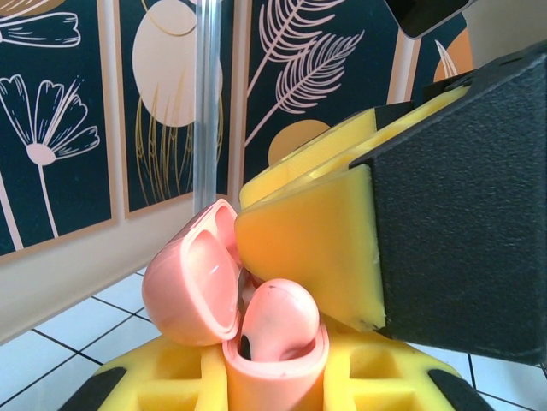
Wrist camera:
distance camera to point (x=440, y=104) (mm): 76
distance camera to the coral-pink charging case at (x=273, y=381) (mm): 59
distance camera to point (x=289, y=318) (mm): 64
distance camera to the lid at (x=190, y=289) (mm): 57
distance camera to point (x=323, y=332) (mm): 70
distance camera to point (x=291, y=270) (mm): 76
